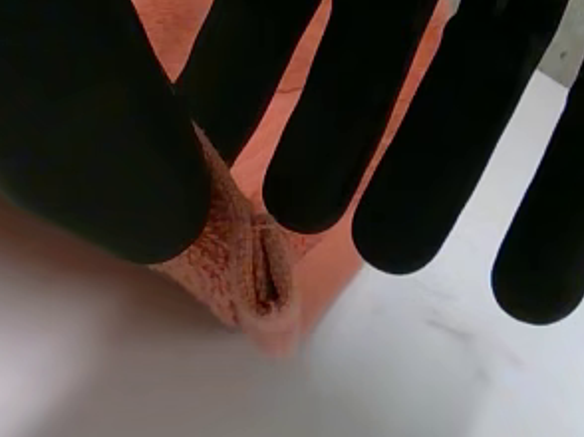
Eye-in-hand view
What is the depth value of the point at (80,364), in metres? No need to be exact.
Approx. 0.18 metres.

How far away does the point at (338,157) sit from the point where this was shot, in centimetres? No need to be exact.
Approx. 14 centimetres.

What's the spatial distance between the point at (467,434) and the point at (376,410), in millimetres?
Approx. 30 millimetres.

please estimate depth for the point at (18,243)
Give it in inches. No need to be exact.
Approx. 8 inches.

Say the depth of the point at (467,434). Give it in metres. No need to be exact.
Approx. 0.22 metres.

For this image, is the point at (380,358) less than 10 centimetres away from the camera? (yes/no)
No.

